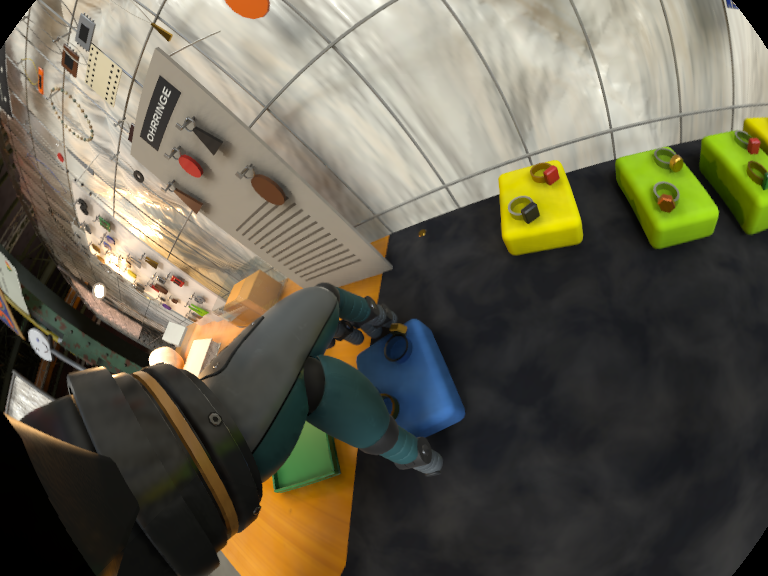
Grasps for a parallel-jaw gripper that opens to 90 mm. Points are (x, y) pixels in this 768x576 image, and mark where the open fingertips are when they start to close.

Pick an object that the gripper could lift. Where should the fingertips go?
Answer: [[494, 218], [585, 198]]

